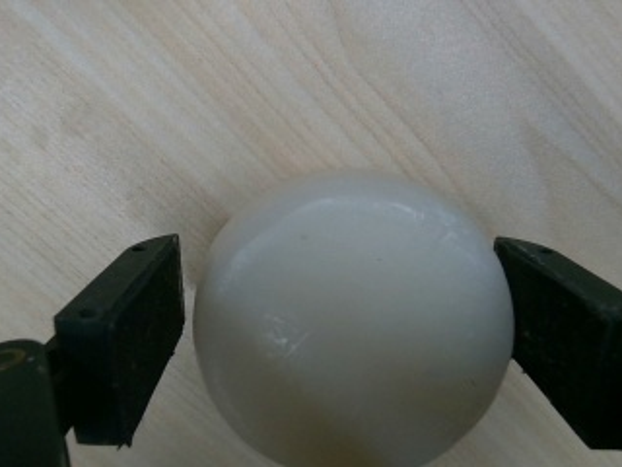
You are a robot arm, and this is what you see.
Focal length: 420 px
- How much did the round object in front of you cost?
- I can't tell from a photo.
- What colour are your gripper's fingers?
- Black.
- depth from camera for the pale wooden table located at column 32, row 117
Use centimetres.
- The pale wooden table located at column 32, row 117 sits about 10.5 cm away.
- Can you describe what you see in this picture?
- A smooth, rounded object sits between my two gripper fingers on a surface with a wood grain.
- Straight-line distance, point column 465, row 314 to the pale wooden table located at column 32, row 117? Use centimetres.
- 11.3 cm or so.
